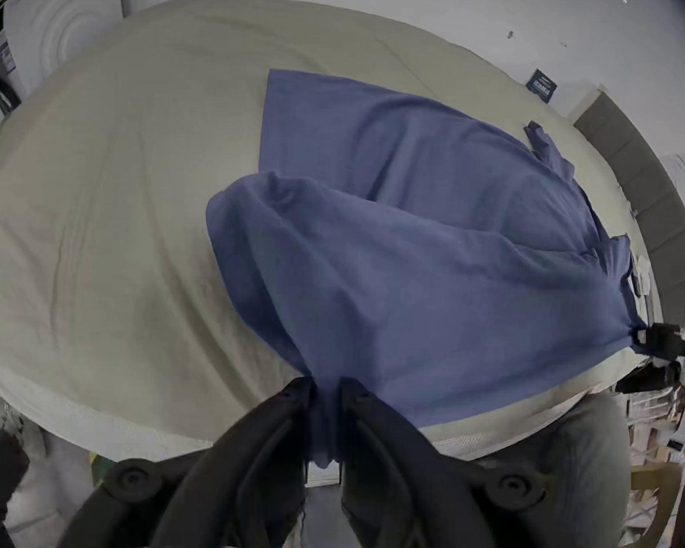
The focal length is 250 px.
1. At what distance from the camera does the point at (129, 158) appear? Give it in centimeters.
Estimated at 14.9 cm.
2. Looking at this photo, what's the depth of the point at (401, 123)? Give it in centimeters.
It's about 22.7 cm away.
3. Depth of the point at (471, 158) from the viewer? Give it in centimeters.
About 23.6 cm.
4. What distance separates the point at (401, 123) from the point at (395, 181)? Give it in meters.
They're about 0.081 m apart.
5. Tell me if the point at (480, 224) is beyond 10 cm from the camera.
Yes.
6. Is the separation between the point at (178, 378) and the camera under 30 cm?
Yes.
